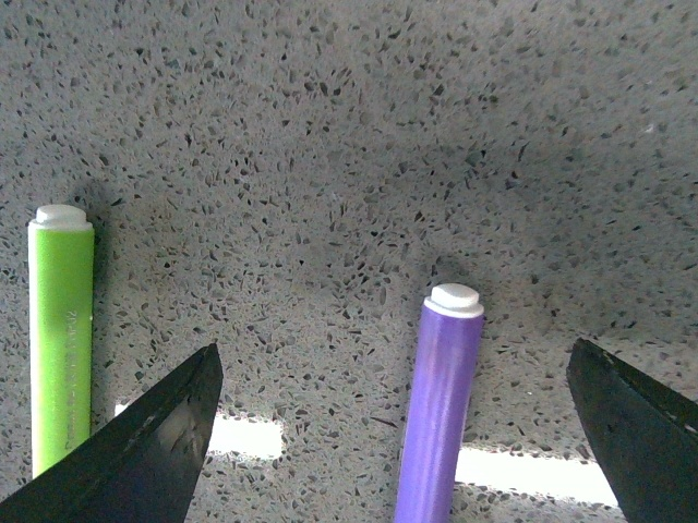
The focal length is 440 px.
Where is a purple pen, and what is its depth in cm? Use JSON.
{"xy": [440, 415], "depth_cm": 11.3}
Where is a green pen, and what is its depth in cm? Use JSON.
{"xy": [60, 349], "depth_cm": 12.7}
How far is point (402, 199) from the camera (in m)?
0.115
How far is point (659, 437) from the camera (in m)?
0.074
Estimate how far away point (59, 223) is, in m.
0.118
